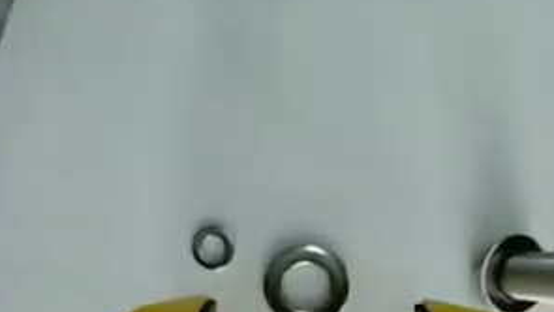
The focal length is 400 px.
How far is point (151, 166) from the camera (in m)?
0.18
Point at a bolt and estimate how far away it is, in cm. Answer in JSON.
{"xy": [551, 275], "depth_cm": 10.5}
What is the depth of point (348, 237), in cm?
16.3
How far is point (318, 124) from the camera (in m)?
0.18
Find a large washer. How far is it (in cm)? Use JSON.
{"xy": [307, 282], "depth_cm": 15.8}
